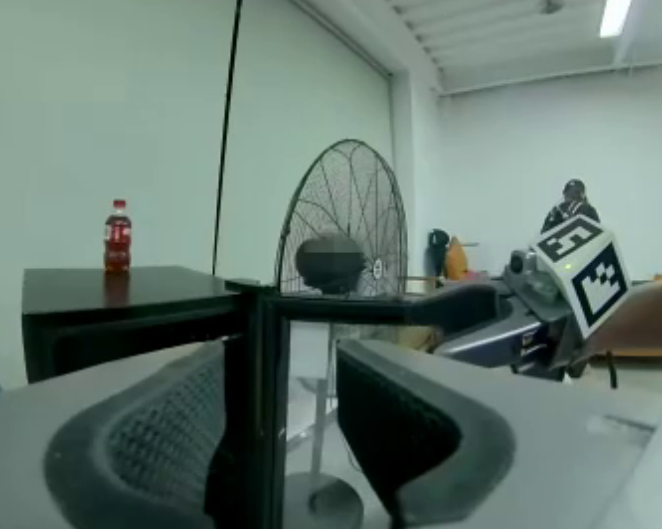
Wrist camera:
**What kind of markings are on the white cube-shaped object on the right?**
Black-and-white square marker patterns

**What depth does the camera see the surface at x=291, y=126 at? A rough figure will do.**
~1.5m

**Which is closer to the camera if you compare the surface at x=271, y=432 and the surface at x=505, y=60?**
the surface at x=271, y=432

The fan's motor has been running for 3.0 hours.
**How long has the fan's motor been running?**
The fan's motor has been running for 3.0 hours.

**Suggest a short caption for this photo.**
Gripper facing a bottle and a fan

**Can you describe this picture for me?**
A gripper's view of a white-walled room shows a bottle with a red label on a dark surface, a large black fan, a device with black-and-white square markers, and a person in dark clothing in the background.

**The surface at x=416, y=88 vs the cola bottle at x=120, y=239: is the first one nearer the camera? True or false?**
false

